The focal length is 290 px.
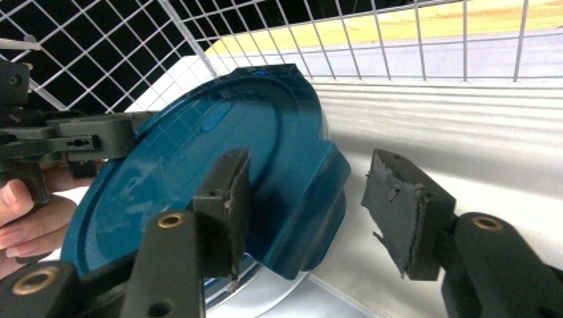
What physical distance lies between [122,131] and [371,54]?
211 mm

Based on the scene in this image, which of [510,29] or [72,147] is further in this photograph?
[510,29]

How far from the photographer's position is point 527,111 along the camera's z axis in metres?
0.153

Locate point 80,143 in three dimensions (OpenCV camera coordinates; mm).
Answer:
(-117, -9, 167)

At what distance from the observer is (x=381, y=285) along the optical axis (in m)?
0.132

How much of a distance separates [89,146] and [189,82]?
0.317m

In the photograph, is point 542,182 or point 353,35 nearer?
point 542,182

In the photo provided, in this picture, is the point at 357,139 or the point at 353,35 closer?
the point at 357,139

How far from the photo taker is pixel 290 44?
0.367 meters

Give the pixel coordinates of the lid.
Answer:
(219, 145)

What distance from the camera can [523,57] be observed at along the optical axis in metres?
0.186

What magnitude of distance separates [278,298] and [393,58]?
0.205 meters

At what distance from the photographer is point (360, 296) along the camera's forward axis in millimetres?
134

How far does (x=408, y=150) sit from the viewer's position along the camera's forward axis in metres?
0.172

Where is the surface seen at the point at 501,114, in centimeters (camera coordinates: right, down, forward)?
(12.3, -2.5, 15.9)

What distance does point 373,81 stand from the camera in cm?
22.9

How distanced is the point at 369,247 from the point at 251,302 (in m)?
0.077

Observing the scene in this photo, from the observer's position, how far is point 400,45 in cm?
24.6
